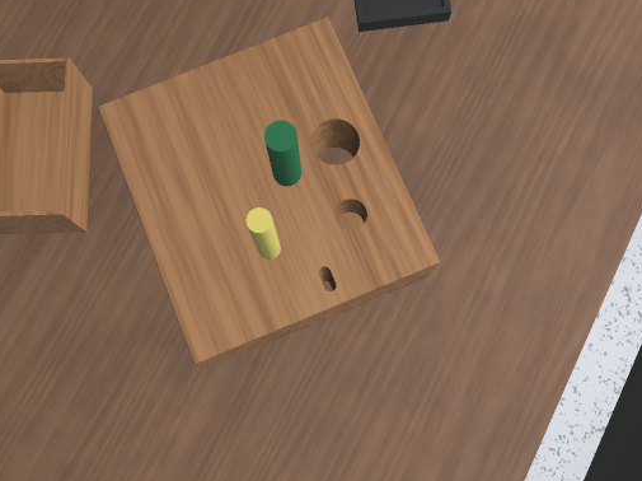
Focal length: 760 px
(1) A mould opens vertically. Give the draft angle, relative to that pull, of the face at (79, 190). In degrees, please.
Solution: 0
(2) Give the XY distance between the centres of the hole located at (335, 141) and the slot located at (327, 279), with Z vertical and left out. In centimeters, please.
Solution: 8.3
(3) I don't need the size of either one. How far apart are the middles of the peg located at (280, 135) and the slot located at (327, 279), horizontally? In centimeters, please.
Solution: 6.8
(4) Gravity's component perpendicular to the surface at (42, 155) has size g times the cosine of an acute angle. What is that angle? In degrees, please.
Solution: 0
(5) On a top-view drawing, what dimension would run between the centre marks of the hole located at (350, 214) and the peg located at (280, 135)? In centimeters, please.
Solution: 4.6
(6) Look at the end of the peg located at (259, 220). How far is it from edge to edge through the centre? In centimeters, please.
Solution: 1.3
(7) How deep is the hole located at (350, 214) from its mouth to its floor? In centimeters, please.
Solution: 3.1
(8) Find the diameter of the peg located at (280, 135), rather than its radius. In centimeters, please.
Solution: 1.7
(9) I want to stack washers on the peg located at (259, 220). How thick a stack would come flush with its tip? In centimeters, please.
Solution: 6.8
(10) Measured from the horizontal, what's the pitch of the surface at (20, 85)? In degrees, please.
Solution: 89
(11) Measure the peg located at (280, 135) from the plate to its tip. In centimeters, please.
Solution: 6.2
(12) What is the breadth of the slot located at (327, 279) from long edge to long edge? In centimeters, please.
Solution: 0.7
